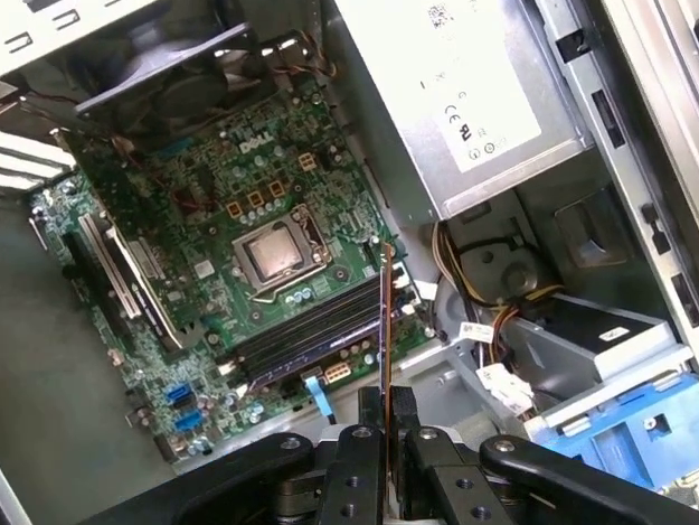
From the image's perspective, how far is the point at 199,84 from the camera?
9.40 inches

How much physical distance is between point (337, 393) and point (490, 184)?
0.756ft

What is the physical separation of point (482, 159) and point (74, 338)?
310 millimetres

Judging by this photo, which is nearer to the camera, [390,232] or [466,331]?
[466,331]

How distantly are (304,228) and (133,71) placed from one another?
16.8cm

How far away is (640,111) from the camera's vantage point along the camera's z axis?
0.634ft

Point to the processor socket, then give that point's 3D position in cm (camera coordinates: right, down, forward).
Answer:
[280,250], at (-5.4, -1.0, 34.5)

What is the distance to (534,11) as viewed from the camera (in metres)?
0.201

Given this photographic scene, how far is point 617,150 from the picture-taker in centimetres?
19.9

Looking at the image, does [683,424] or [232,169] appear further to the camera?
[232,169]

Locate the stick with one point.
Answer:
(385, 319)

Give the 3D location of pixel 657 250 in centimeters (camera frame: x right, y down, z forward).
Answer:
(14.3, -0.6, 20.3)

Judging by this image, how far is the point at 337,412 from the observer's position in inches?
14.78

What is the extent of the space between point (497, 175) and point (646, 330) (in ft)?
0.348

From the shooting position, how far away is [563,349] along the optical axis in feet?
0.800

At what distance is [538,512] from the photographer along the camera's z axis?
9.7 cm

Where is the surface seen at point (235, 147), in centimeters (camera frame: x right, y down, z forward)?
(-8.9, -9.0, 34.5)

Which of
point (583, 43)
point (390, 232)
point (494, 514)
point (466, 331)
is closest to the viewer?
point (494, 514)

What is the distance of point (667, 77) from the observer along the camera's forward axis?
189 millimetres
